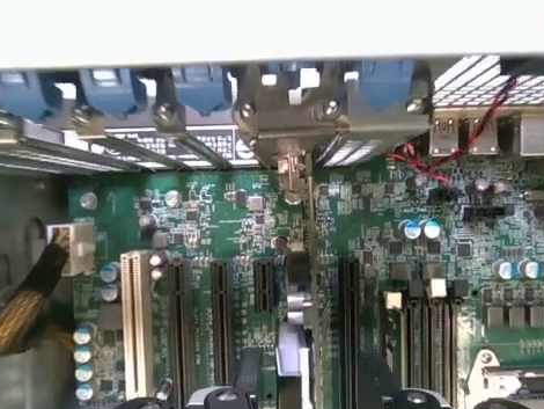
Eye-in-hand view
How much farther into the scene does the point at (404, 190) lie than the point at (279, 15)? Around 14.9 cm deeper.
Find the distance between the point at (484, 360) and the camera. 21.8 cm.
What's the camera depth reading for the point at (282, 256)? Depth: 22.1 cm.
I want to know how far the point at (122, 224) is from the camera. Estimated at 22.4 cm.
